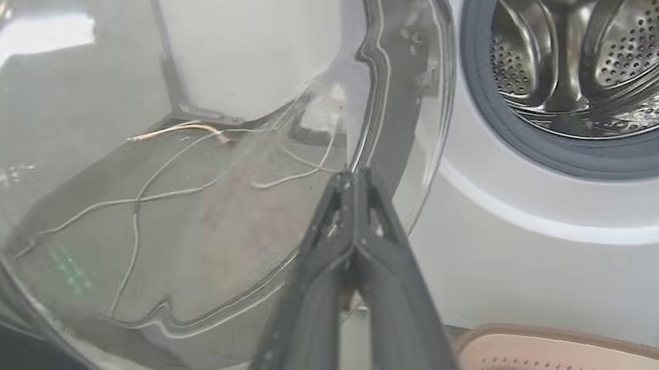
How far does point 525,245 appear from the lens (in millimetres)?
529

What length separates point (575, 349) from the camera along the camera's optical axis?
494mm

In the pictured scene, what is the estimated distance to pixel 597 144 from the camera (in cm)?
47.5

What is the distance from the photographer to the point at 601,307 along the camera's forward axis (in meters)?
0.550

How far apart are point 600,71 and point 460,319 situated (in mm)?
536

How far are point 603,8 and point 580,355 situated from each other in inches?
22.84

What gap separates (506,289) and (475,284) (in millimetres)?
44

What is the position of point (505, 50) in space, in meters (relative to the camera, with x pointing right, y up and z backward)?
(0.341, 0.261, -0.776)

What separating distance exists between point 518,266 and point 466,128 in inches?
8.24

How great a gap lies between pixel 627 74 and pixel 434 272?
0.536m

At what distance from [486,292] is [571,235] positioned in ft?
0.493

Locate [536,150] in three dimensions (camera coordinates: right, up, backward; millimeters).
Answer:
(244, 41, -477)

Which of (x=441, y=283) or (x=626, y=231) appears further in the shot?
(x=441, y=283)

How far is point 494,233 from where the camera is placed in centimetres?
53.3

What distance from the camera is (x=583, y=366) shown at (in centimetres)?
50.1

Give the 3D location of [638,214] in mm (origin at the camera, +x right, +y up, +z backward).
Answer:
(372, -37, -474)

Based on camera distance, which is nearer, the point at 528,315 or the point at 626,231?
the point at 626,231

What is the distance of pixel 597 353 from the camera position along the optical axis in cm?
48.6

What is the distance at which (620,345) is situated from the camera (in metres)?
0.472

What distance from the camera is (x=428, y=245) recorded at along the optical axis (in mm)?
576

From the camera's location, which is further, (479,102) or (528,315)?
(528,315)
